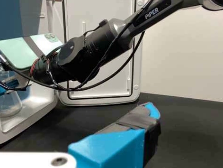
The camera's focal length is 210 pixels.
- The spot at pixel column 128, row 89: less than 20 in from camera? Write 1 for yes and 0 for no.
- 0
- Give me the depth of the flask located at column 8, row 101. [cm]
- 58.8 cm
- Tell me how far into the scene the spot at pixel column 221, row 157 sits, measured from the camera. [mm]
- 445 mm
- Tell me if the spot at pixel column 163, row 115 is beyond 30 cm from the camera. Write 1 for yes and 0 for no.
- 1
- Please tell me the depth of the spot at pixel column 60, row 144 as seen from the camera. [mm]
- 485 mm
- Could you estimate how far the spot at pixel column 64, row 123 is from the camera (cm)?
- 59.0 cm
